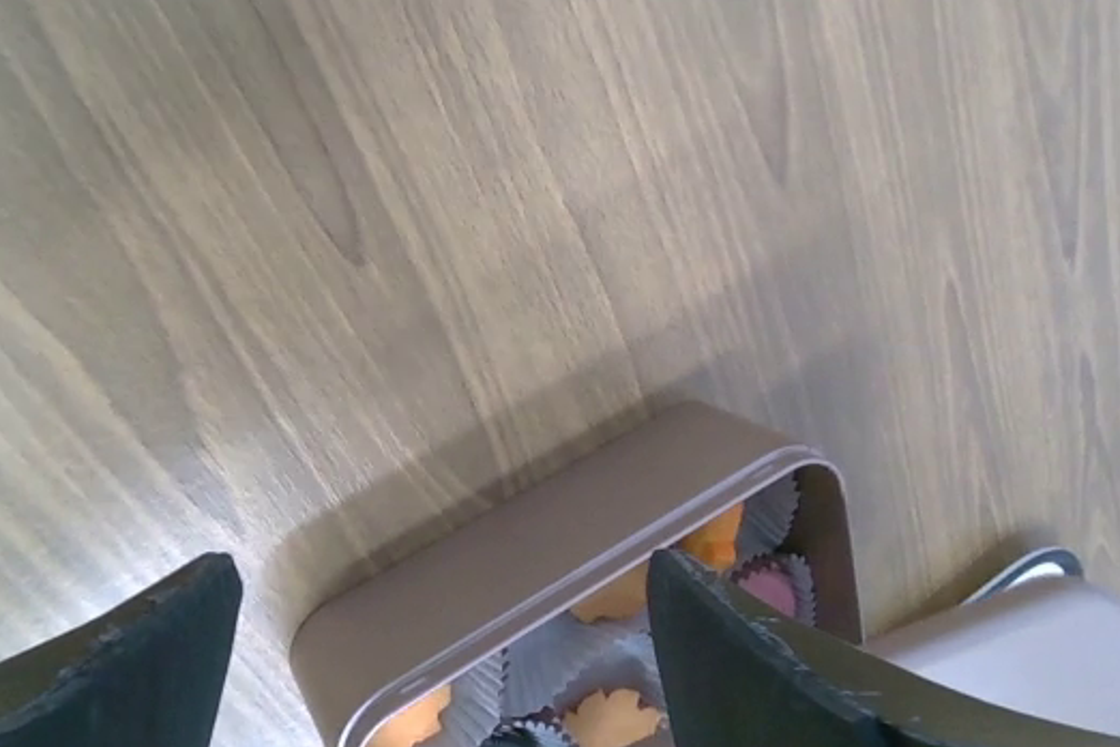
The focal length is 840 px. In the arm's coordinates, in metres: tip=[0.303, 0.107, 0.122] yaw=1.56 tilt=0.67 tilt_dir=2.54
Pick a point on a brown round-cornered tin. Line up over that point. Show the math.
Brown round-cornered tin: at (507, 574)
Going straight down, the gripper lands at: (288, 414)
Offset right in the image: about 0.056 m
Offset up in the image: about -0.048 m
Image right, in the arm's axes = (cos(yaw), sin(yaw)) = (cos(1.56), sin(1.56)) = (0.011, 1.000)
Image up, in the arm's axes = (-sin(yaw), cos(yaw)) = (-1.000, 0.011)
Move = offset right * image right + offset up * image up = 0.056 * (0.011, 1.000) + (-0.048) * (-1.000, 0.011) = (0.049, 0.055) m
Target = tip + move = (0.303, 0.107) + (0.049, 0.055) = (0.352, 0.162) m
Distance to move = sqrt(0.049^2 + 0.055^2) = 0.074 m
Lined up already (within 0.02 m)? 0.074 >= 0.02, so no
